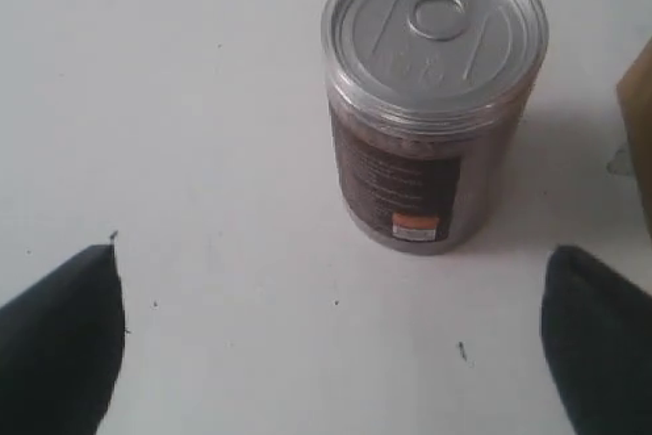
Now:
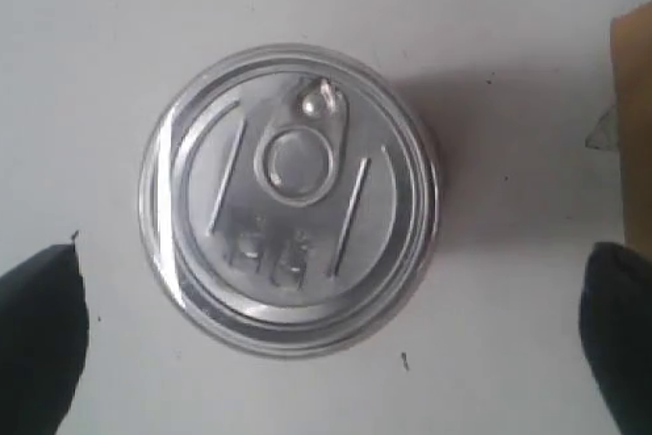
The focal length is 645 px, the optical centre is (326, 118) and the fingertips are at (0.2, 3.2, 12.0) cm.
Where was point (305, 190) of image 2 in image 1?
[443, 31]
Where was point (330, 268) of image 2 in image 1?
[463, 75]
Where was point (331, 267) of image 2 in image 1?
[464, 74]
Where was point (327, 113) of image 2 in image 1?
out of view
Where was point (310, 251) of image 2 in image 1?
[447, 66]
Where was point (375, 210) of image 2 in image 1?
[495, 42]
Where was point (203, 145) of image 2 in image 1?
[365, 6]
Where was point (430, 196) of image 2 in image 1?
[538, 41]
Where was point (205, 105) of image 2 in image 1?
out of view
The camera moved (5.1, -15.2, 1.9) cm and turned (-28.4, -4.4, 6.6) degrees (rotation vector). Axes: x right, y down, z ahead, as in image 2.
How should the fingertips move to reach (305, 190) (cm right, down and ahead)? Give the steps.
Match in image 1: (443, 31)
Lens distortion: small
Without the rotation = (443, 31) rotated by (28.4, 4.4, -6.6) degrees = (495, -379)
Shift in y = -379 - 190 = -569 px
Pixels from centre = -379 - 118 = -497 px
Depth = (focal length * move down - pixels from centre * move ahead) / shift = (645 * (-15.2) - (-497) * 1.9) / (-569) = (-9804 - (-944.3)) / (-569) = -8859.7 / (-569) = 15.6 cm
Right of the camera = (x - centre x) * depth / focal length = (305 - 326) * 15.6 / 645 = -0.5 cm
Down from the camera = (y - centre y) * depth / focal length = (190 - 118) * 15.6 / 645 = 1.7 cm
Offset = (right, down, depth) - fingertips = (-0.5, 1.7, 15.6) - (0.2, 3.2, 12.0) = (-0.7, -1.5, 3.6) cm
If I closed now, would that point be between the fingertips? no
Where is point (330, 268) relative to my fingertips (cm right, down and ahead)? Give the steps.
Match in image 1: (463, 75)
Lens distortion: small
Without the rotation = (463, 75) rotated by (28.4, 4.4, -6.6) degrees = (520, -317)
Shift in y = -317 - 268 = -585 px
Pixels from centre = -317 - 118 = -435 px
Depth = (focal length * move down - pixels from centre * move ahead) / shift = (645 * (-15.2) - (-435) * 1.9) / (-585) = (-9804 - (-826.5)) / (-585) = -8977.5 / (-585) = 15.3 cm
Right of the camera = (x - centre x) * depth / focal length = (330 - 326) * 15.3 / 645 = 0.1 cm
Down from the camera = (y - centre y) * depth / focal length = (268 - 118) * 15.3 / 645 = 3.6 cm
Offset = (right, down, depth) - fingertips = (0.1, 3.6, 15.3) - (0.2, 3.2, 12.0) = (-0.1, 0.4, 3.3) cm
If I closed now, would that point be between the fingertips? no
